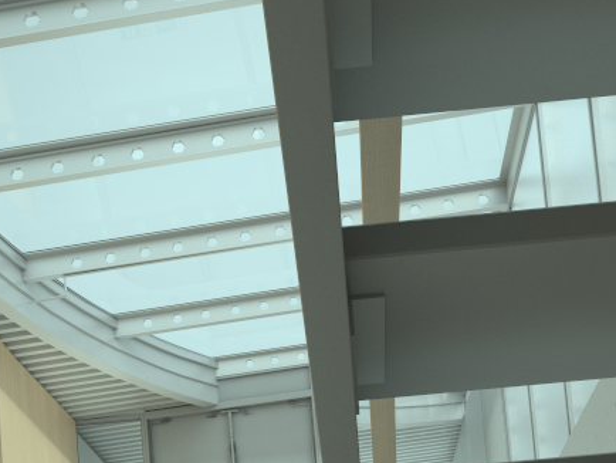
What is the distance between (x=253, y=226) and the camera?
11381 millimetres

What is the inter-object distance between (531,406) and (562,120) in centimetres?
276

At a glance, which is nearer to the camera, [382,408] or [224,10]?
[382,408]

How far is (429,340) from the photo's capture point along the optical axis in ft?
5.39

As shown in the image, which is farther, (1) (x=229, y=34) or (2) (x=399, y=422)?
(2) (x=399, y=422)

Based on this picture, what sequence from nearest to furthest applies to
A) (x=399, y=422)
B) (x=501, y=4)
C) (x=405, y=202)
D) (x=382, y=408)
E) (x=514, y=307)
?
1. (x=501, y=4)
2. (x=514, y=307)
3. (x=382, y=408)
4. (x=405, y=202)
5. (x=399, y=422)

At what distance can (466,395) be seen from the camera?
46.5 feet

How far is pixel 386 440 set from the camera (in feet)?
13.2

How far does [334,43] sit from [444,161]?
9.64 m

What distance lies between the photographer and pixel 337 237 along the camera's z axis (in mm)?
1297

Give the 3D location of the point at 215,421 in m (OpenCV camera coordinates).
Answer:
(-1.09, 2.07, 14.26)

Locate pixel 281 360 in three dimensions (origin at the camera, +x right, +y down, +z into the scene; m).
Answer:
(-0.31, 1.40, 14.46)

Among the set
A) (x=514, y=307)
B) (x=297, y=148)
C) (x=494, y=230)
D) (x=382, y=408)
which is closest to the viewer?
(x=297, y=148)

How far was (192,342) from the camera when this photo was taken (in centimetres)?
1392

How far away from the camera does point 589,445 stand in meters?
7.77

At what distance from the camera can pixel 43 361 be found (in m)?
12.5

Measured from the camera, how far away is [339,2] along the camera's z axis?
4.21ft

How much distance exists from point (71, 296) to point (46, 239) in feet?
3.74

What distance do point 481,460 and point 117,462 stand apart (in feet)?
13.8

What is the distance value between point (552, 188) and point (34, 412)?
598 centimetres

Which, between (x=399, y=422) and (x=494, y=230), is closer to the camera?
(x=494, y=230)

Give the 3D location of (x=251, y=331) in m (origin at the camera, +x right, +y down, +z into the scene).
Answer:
(-0.62, 1.04, 13.85)

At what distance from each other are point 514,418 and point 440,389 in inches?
395
